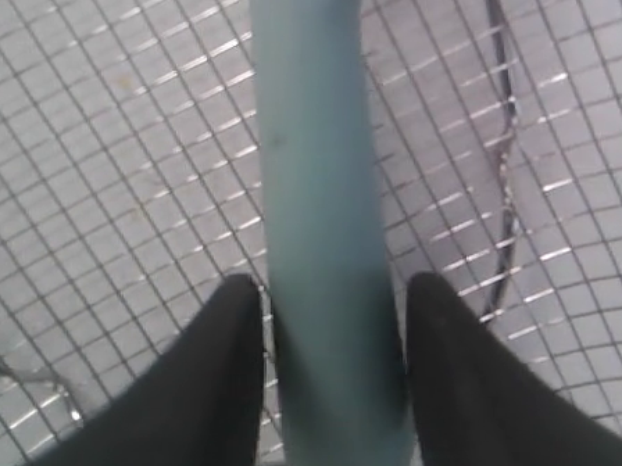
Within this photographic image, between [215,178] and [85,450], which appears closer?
[85,450]

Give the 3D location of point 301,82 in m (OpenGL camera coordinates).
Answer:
(-0.001, 0.022, -0.099)

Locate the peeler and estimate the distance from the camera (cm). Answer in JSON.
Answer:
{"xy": [321, 211], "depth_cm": 10.2}

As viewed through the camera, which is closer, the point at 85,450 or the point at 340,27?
the point at 85,450

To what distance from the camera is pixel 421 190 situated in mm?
133

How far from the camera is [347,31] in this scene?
100 millimetres

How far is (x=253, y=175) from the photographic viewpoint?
0.430 feet

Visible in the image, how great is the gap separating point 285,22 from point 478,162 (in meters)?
0.053

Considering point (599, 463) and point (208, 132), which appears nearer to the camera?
point (599, 463)

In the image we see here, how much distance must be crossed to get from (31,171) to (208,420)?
0.070 meters

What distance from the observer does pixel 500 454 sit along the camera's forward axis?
0.070m

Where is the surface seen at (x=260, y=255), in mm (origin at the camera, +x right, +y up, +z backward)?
(-10, -4, -136)

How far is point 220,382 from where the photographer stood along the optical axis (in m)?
0.088

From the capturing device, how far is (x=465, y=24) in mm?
123

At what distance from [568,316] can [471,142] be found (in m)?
0.043

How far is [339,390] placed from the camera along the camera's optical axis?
107 millimetres

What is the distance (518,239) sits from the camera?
137mm
